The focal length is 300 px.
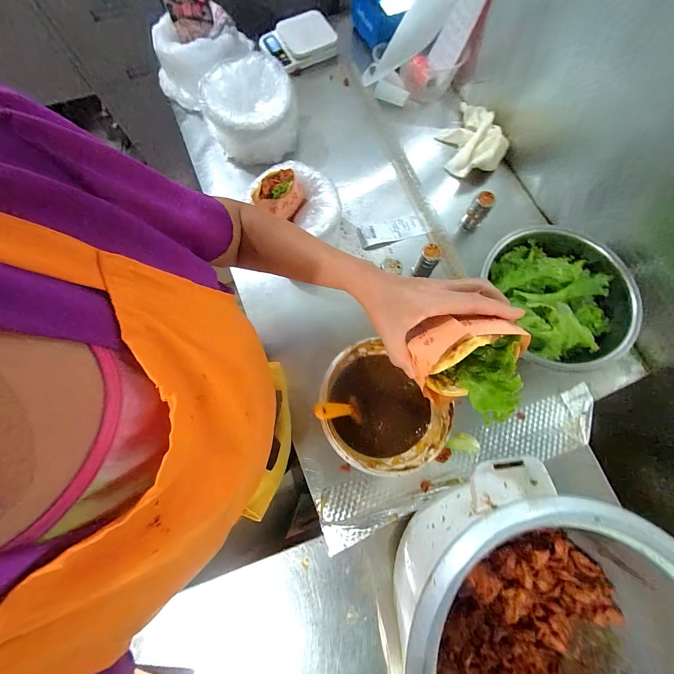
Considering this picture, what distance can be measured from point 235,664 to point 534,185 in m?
1.072

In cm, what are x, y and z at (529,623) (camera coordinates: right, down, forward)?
(25.0, 37.1, 38.8)

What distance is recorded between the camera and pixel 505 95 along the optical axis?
692mm

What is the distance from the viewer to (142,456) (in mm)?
194

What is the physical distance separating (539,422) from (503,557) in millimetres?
271

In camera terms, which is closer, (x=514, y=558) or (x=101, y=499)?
(x=101, y=499)

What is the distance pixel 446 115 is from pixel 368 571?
1.004 meters

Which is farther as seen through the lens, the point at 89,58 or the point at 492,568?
the point at 89,58

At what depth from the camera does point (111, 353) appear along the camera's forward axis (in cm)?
17.8

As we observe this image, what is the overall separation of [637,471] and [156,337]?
0.879 m

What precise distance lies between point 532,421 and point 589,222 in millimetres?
412

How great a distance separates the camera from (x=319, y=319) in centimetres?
62.1

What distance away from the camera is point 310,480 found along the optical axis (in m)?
0.533

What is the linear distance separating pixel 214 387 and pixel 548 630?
1.709 feet

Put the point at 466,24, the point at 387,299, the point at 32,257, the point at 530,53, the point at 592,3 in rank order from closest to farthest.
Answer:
the point at 32,257, the point at 387,299, the point at 592,3, the point at 530,53, the point at 466,24

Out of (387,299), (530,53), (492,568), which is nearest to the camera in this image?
(387,299)

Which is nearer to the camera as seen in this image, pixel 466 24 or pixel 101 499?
pixel 101 499

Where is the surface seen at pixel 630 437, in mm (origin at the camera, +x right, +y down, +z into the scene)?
(617, 211, 623)

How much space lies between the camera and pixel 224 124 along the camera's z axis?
2.089 feet

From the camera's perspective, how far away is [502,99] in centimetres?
69.6

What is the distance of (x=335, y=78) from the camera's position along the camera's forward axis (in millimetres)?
766

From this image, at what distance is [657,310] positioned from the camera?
547 mm

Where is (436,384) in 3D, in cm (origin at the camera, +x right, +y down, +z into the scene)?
(9.6, 4.5, 28.8)
